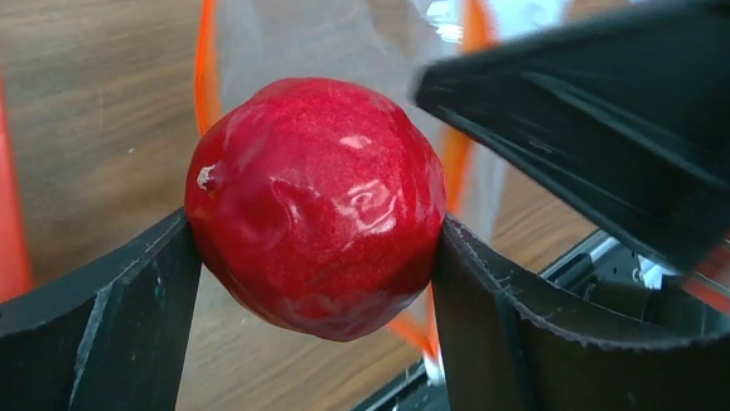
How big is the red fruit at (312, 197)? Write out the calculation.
True span ≈ 6.5 cm
Endpoints: (237, 109), (404, 306)
Span in pixels = √((404 − 237)² + (306 − 109)²) = 258 px
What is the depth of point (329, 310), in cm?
11.2
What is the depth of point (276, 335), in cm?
29.5
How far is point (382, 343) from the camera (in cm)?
33.9
